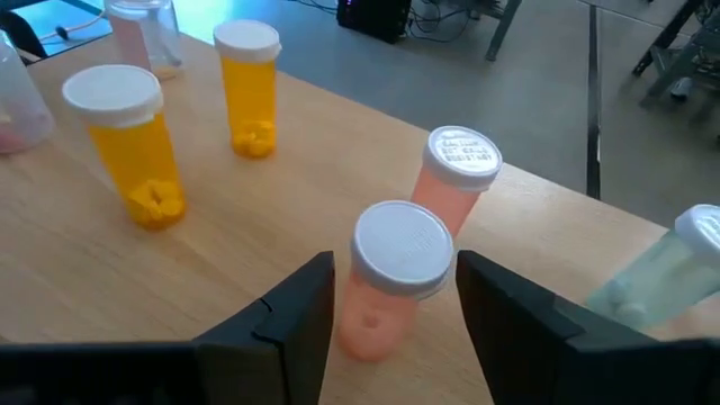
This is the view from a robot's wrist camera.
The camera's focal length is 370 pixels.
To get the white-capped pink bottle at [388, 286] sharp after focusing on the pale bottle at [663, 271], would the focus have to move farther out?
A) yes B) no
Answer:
B
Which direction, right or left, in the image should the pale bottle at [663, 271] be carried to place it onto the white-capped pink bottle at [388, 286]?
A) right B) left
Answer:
B
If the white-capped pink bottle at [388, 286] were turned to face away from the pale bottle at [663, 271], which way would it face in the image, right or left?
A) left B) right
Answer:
A
